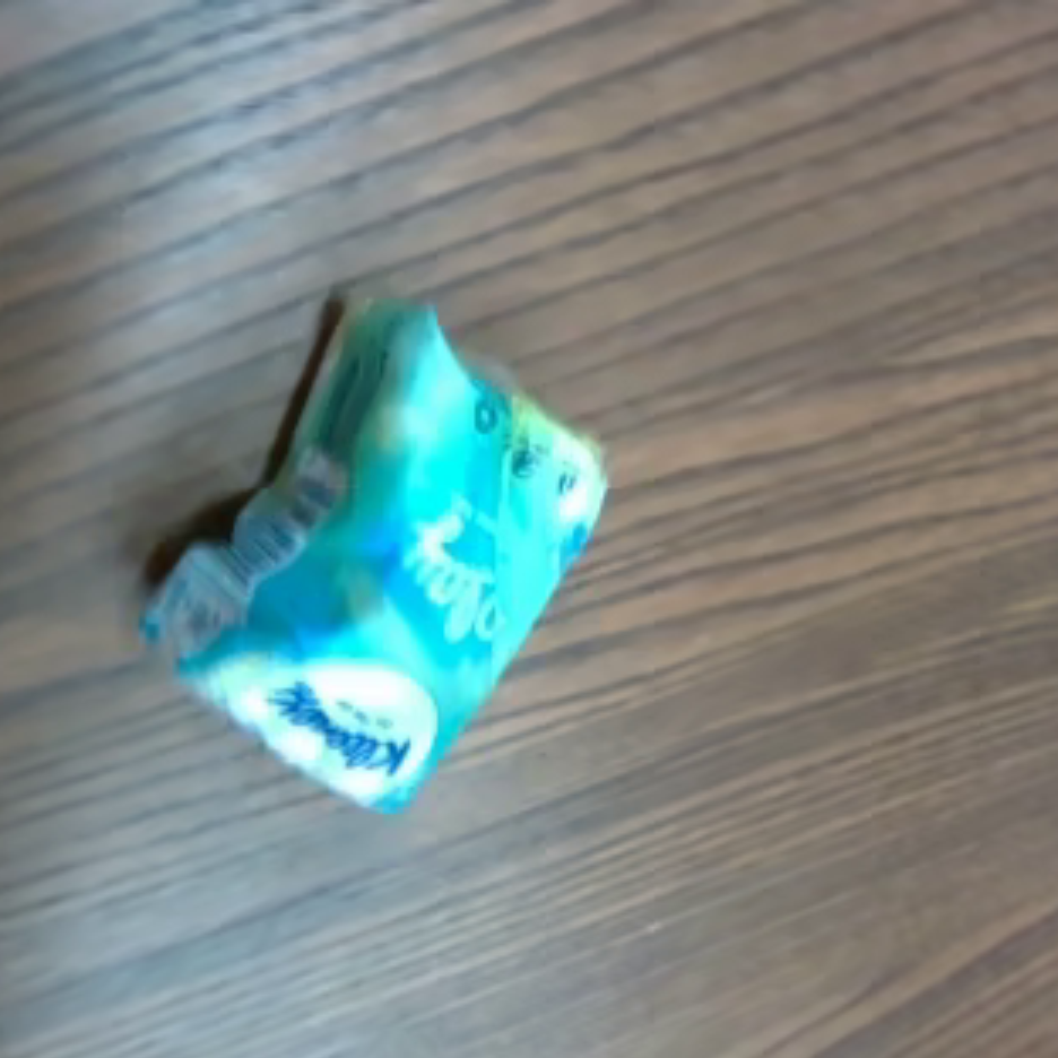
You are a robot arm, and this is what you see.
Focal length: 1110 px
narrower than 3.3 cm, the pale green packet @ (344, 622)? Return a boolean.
False

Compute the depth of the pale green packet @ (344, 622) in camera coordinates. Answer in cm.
Roughly 16.2 cm.

